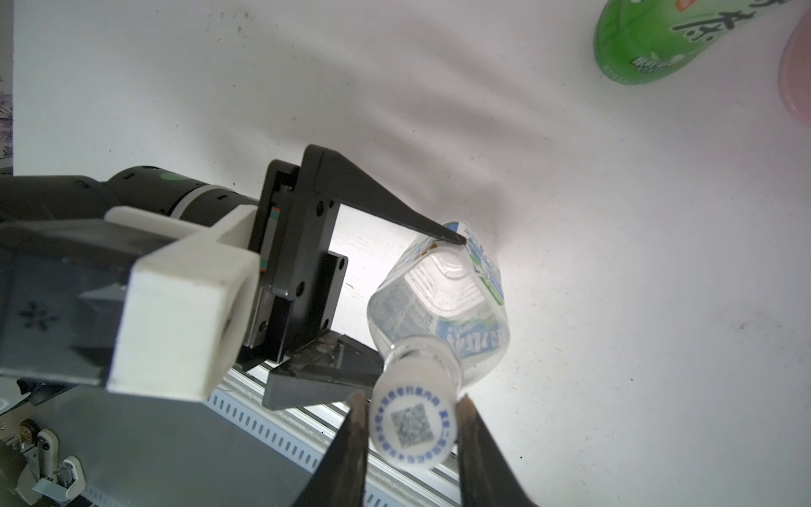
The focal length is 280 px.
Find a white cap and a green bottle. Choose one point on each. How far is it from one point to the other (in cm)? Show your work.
White cap: pixel (412, 416), depth ~ 8.3 cm
Green bottle: pixel (651, 36), depth ~ 16.9 cm
Gap in the image plane ~ 21.9 cm
Depth gap = 16.9 - 8.3 = 8.6 cm
Distance = sqrt(gap in the image plane**2 + depth gap**2) = sqrt(21.9**2 + 8.6**2) = 23.5 cm
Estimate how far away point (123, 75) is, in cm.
31.9
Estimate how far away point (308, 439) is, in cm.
38.7
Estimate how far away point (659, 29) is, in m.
0.162
